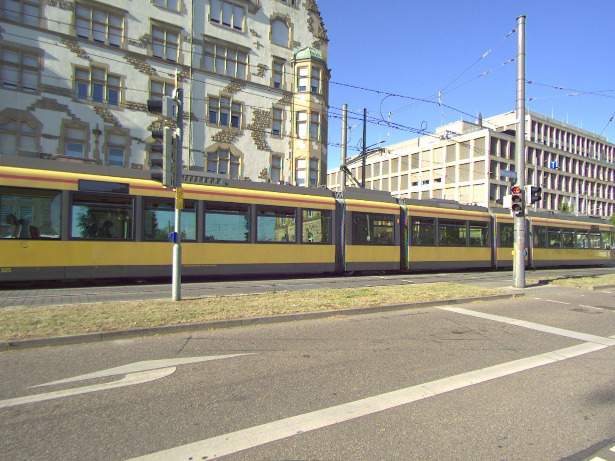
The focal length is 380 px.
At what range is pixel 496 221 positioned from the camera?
66.9 ft

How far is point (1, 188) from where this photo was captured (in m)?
9.16

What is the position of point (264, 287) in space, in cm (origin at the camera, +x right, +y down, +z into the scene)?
(-119, 151, 1039)

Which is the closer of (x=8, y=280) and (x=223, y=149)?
(x=8, y=280)

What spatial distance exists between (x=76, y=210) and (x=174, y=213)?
680cm

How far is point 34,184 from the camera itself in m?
9.48

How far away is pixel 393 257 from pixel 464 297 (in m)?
7.11

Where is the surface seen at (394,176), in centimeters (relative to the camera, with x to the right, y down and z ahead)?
(1819, -1094, 7952)

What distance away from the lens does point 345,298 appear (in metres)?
7.73

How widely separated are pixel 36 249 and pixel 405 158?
73.9 metres

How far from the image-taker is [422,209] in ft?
56.7

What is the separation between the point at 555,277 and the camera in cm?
1366

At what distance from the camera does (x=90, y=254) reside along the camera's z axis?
33.2 ft

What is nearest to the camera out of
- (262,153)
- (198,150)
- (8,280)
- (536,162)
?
(8,280)

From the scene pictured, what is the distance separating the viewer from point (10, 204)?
11.2 meters

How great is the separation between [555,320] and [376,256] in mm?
8903

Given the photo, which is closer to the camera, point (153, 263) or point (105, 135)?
point (153, 263)

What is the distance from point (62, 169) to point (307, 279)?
7708 mm

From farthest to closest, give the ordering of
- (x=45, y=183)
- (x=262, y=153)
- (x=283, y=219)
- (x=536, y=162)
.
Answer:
1. (x=536, y=162)
2. (x=262, y=153)
3. (x=283, y=219)
4. (x=45, y=183)

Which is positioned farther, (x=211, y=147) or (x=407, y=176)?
(x=407, y=176)

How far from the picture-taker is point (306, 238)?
13.8m

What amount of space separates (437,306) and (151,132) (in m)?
6.72

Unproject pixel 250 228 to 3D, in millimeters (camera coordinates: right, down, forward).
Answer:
(-2329, -63, 15279)
